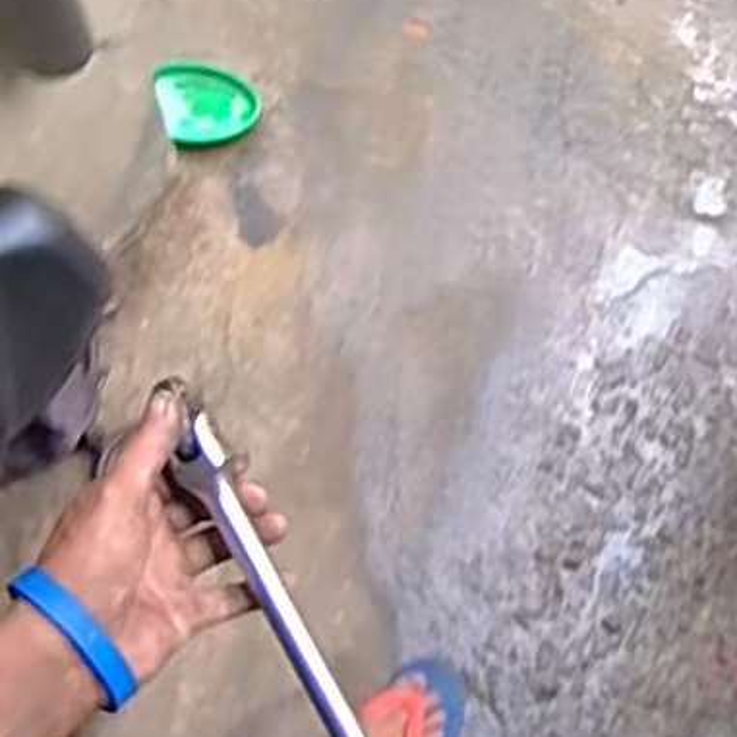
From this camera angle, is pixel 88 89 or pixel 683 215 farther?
pixel 683 215

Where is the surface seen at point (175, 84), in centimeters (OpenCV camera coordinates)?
(-25.3, -37.2, 152.0)

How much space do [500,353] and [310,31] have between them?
0.564 metres

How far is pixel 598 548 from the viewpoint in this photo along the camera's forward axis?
146.7cm

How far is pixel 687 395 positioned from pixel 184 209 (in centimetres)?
71.4

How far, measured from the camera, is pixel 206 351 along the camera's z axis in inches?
59.42

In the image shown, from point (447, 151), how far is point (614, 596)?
0.645 meters

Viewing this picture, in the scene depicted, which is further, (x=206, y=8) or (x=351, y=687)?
(x=206, y=8)

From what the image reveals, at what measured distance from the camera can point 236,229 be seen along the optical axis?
1580 millimetres

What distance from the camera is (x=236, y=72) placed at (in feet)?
5.234

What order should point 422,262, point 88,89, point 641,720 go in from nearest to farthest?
1. point 88,89
2. point 641,720
3. point 422,262

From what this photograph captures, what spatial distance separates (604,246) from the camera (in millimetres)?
1584

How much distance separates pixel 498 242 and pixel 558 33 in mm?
350

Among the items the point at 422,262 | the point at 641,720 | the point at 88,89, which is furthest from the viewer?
the point at 422,262

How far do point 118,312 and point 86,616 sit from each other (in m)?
1.075

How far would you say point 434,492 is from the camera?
1479 mm

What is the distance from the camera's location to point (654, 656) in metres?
1.421

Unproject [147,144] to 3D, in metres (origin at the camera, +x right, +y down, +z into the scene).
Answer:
(-0.269, -0.274, 1.419)

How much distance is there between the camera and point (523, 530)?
1.464 meters

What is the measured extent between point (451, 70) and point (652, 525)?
2.305 ft

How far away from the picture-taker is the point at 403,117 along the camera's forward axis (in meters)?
1.653

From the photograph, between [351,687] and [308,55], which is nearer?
[351,687]

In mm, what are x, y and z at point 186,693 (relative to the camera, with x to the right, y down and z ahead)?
(-214, 383, 1379)
